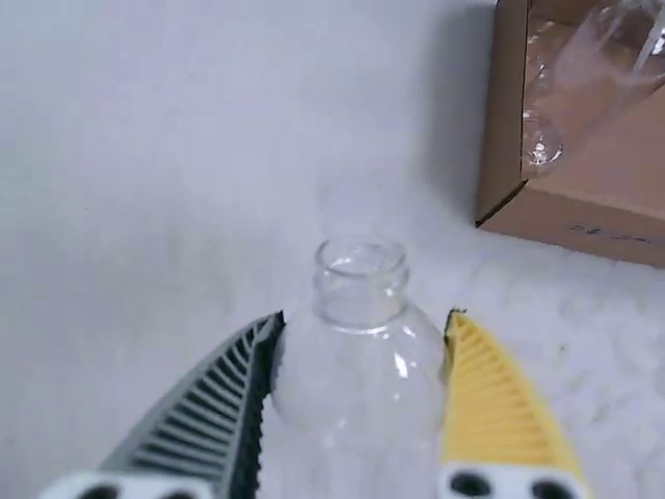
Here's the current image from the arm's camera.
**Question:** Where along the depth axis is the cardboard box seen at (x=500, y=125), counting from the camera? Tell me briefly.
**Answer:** From the viewpoint of this photo, the cardboard box seen at (x=500, y=125) is 239 millimeters away.

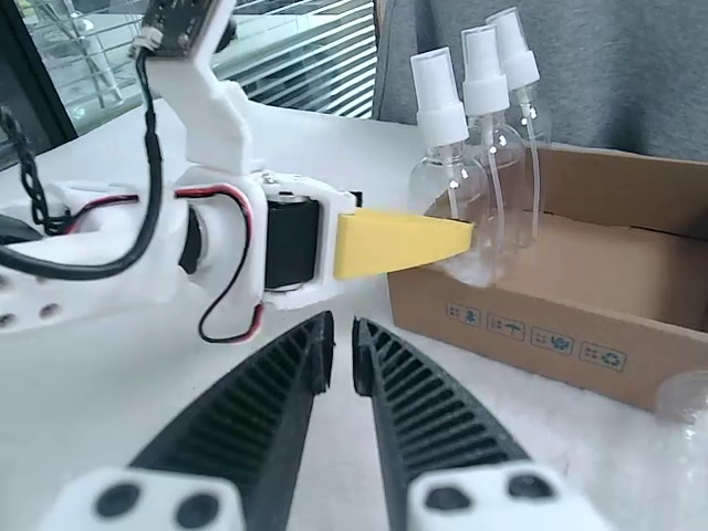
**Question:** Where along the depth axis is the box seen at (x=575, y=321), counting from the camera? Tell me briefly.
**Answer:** From the viewpoint of this photo, the box seen at (x=575, y=321) is 220 millimeters away.

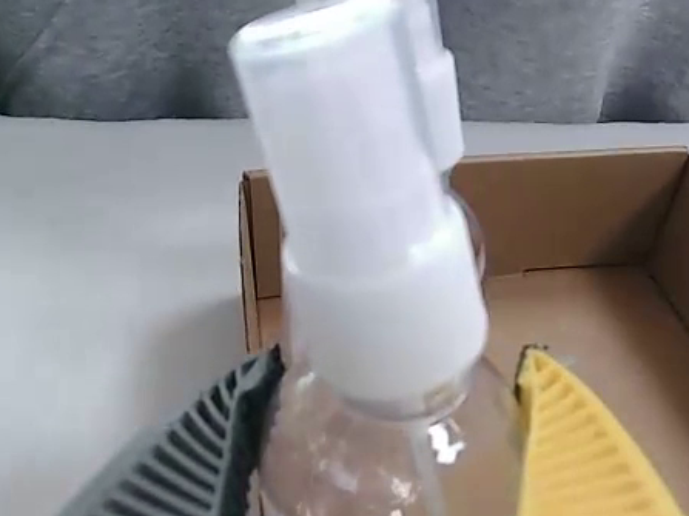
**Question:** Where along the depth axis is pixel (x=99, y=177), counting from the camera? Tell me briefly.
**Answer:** From the viewpoint of this photo, pixel (x=99, y=177) is 330 millimeters away.

